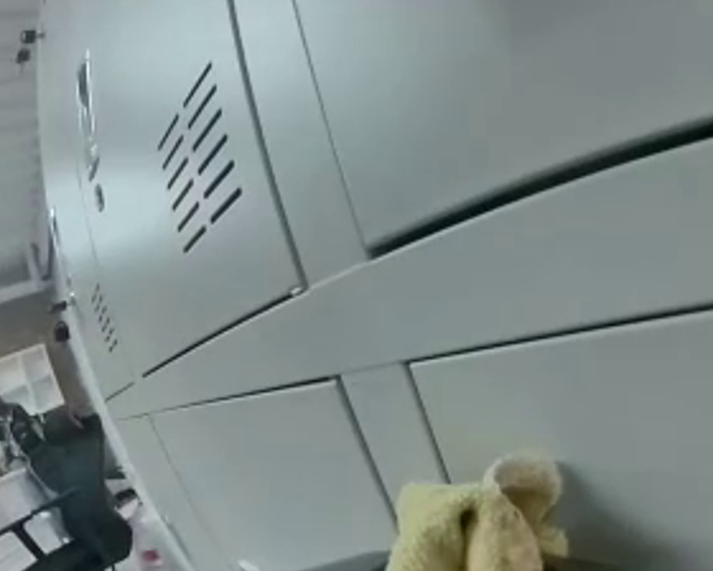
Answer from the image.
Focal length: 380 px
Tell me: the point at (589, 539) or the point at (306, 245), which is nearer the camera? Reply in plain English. Of the point at (589, 539) and the point at (306, 245), the one in front from the camera's view is the point at (589, 539).
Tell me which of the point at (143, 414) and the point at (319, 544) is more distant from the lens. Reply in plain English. Between the point at (143, 414) and the point at (319, 544), the object deeper in the scene is the point at (143, 414).
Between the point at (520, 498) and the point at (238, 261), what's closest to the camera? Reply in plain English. Looking at the point at (520, 498) and the point at (238, 261), what sits nearer the lens is the point at (520, 498).
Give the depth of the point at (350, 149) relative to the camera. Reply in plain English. In this image, the depth of the point at (350, 149) is roughly 10.3 cm.
